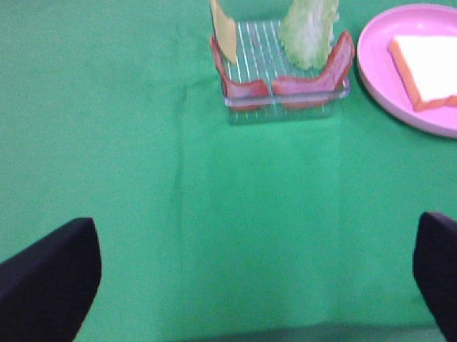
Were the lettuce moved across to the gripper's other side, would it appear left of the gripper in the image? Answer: Yes
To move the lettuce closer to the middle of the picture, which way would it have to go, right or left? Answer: Left
